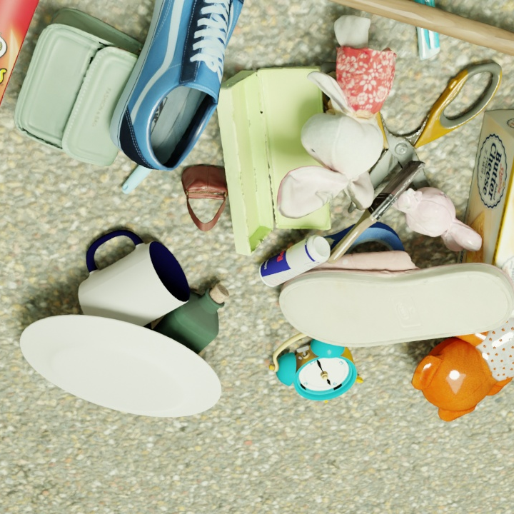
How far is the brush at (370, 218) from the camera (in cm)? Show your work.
Edge pixels: (420, 161), (327, 261)
True size across the view ≈ 15.0 cm
Size in pixels = √((420 − 327)² + (261 − 161)²) = 137 px
Focal length ≈ 660 px
Distance = focal length × true size ÷ size in pixels = 660 × 15.0 ÷ 137 = 72.3 cm
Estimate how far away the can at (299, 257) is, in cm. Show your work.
Edge pixels: (261, 278), (329, 243)
True size across the view ≈ 8.7 cm
Size in pixels = √((329 − 261)² + (278 − 243)²) = 76 px
Distance = focal length × true size ÷ size in pixels = 660 × 8.7 ÷ 76 = 75.6 cm
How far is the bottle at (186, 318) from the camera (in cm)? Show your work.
Edge pixels: (161, 333), (224, 286)
True size across the view ≈ 9.5 cm
Size in pixels = √((224 − 161)² + (333 − 286)²) = 79 px
Distance = focal length × true size ÷ size in pixels = 660 × 9.5 ÷ 79 = 79.4 cm
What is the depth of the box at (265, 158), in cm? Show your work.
Edge pixels: (266, 67), (286, 229)
True size across the view ≈ 17.3 cm
Size in pixels = √((286 − 266)² + (229 − 67)²) = 163 px
Distance = focal length × true size ÷ size in pixels = 660 × 17.3 ÷ 163 = 70.0 cm
